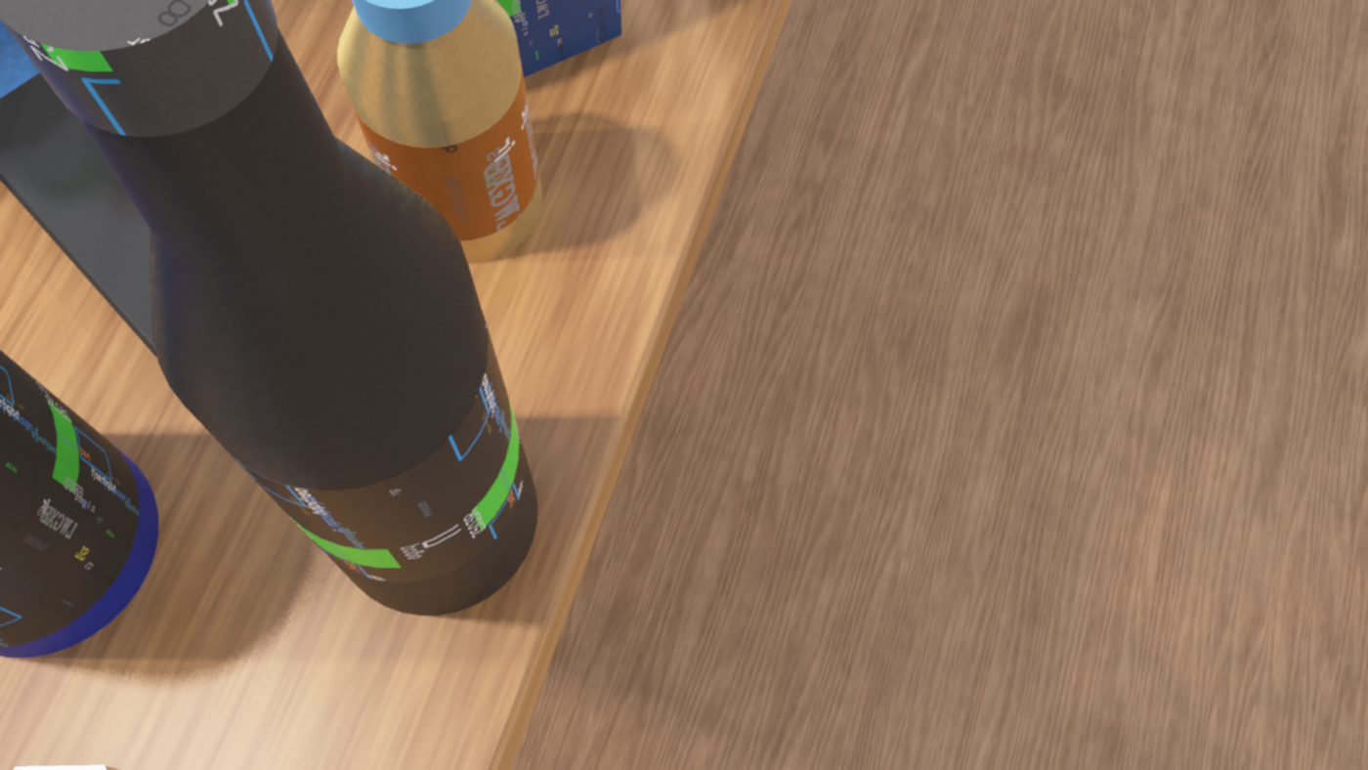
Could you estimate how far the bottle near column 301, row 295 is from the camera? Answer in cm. 19.5
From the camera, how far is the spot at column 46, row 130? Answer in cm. 39.7
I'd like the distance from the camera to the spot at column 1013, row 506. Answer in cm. 116.5
